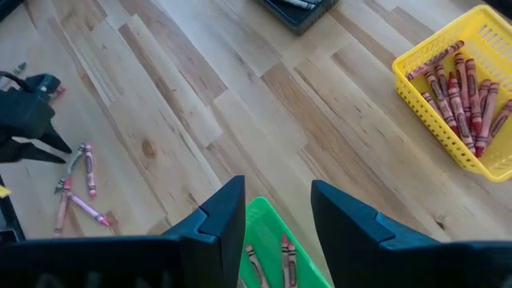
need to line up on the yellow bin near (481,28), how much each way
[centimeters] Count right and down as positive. [+22.6, -7.6]
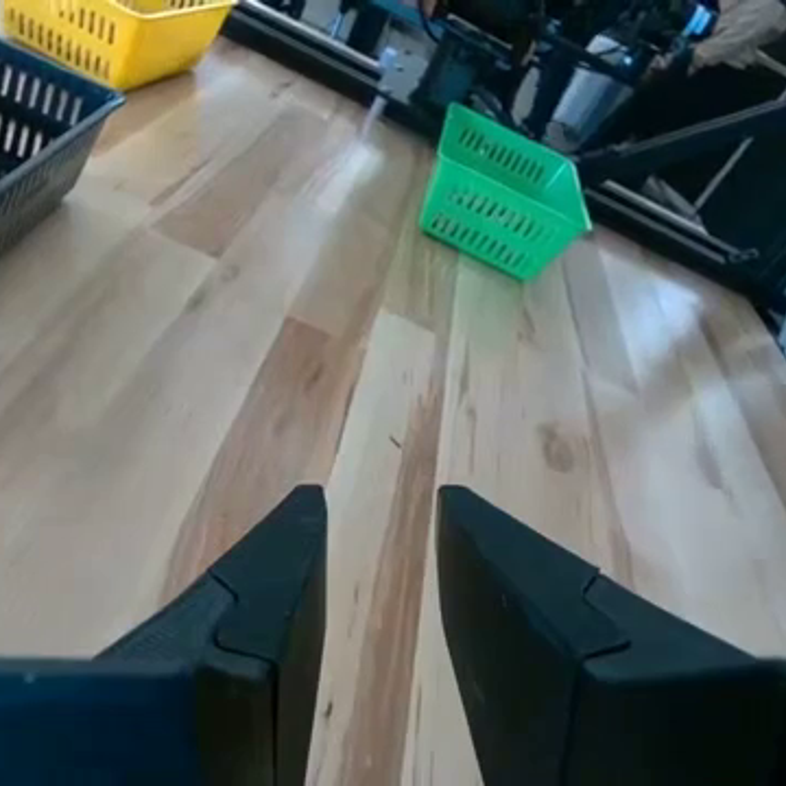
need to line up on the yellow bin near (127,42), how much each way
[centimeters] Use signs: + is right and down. [-13.2, -11.4]
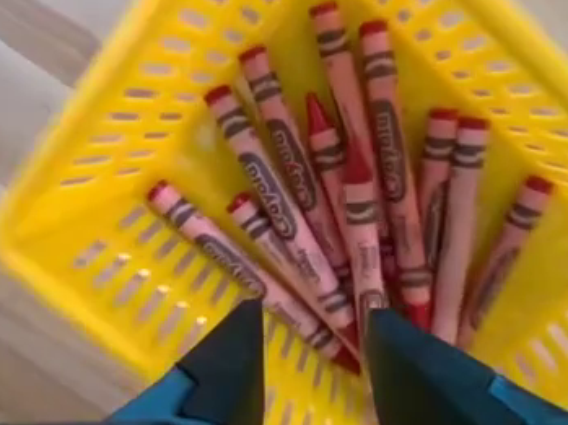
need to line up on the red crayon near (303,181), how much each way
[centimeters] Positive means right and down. [-0.4, -1.7]
